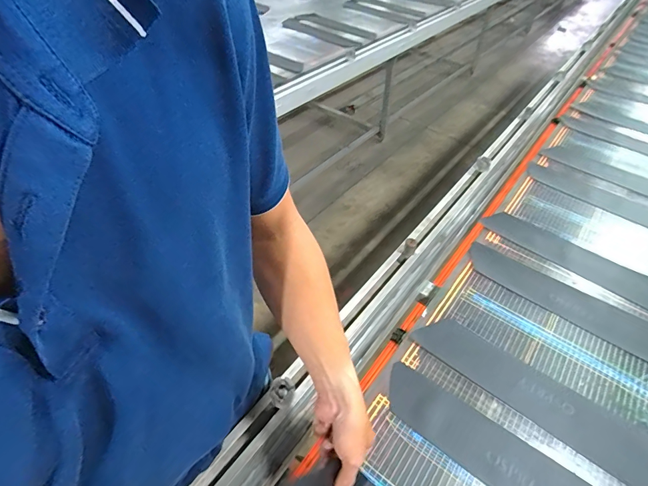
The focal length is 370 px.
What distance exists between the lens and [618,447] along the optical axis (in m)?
0.549

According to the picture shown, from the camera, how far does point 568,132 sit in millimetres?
1275

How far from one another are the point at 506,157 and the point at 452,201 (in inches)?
11.74

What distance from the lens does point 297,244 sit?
1.508 feet

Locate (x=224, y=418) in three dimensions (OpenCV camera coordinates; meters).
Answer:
(-0.105, 0.188, 0.411)

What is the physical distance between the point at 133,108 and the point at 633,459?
0.776m

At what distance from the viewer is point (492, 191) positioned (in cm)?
101.1

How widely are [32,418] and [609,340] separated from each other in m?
0.854

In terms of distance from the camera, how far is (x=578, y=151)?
1.158 meters

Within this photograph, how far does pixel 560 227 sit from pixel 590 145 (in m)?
0.499

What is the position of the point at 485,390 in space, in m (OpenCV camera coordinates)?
(0.279, 0.254, 0.621)

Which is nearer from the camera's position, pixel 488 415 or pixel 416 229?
pixel 488 415

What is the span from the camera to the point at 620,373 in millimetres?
633

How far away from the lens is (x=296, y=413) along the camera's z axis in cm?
59.6

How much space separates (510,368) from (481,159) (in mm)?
619

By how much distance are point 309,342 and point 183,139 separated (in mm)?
316

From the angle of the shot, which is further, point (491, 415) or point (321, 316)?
point (491, 415)

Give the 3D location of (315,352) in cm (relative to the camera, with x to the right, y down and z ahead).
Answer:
(-0.9, 14.0, 48.1)

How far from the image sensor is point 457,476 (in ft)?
1.763

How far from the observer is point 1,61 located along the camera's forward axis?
0.151 metres

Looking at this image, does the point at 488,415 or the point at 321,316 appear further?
the point at 488,415

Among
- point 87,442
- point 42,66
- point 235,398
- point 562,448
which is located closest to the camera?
point 42,66

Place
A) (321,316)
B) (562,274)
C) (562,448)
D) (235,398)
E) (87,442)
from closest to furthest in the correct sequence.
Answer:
1. (87,442)
2. (235,398)
3. (321,316)
4. (562,448)
5. (562,274)
